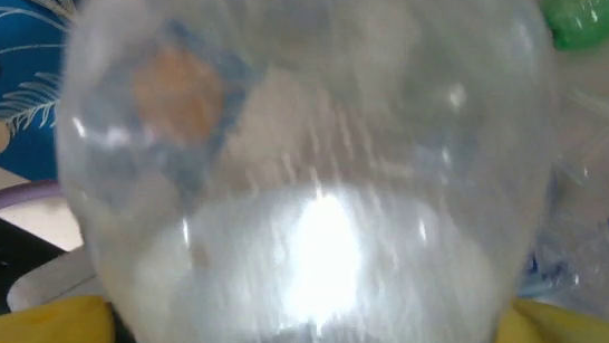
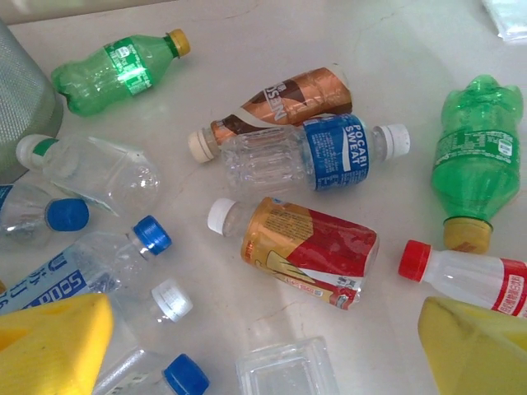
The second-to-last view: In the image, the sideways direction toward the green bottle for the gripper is right.
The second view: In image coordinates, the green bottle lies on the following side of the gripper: left.
